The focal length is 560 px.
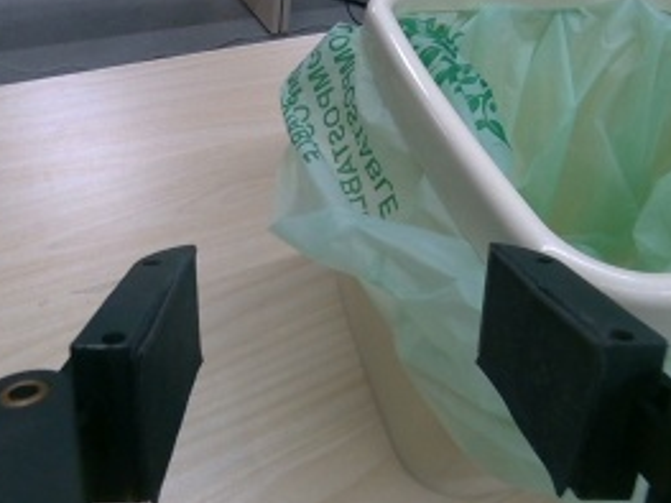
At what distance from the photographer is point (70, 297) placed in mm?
269

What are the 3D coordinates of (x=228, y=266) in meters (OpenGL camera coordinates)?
(-0.058, -0.008, -0.296)

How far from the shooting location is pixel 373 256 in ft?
0.483

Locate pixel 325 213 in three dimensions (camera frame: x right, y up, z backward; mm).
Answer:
(-3, 11, -160)

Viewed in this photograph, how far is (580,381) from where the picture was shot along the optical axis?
75mm

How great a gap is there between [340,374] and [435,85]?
0.147 meters

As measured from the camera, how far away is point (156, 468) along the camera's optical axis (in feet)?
0.249

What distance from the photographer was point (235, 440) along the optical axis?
23.5cm

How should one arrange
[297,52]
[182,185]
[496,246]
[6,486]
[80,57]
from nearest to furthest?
[6,486] → [496,246] → [182,185] → [297,52] → [80,57]

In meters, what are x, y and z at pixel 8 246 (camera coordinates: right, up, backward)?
(-0.175, 0.003, -0.283)

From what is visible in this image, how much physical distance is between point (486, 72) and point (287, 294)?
0.142m

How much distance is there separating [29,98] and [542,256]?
0.386 meters

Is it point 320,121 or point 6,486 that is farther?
point 320,121

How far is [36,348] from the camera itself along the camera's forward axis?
0.248 meters

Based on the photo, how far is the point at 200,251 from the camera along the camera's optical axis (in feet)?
0.987

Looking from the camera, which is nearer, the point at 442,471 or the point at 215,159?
the point at 442,471

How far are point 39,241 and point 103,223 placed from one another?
0.034 m

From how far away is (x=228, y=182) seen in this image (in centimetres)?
34.0

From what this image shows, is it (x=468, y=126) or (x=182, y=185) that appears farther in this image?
(x=182, y=185)

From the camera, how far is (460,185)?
0.148 meters

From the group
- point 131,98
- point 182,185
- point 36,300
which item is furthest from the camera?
point 131,98

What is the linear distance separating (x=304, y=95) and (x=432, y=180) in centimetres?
7.7

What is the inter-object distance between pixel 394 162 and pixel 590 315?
0.360 ft
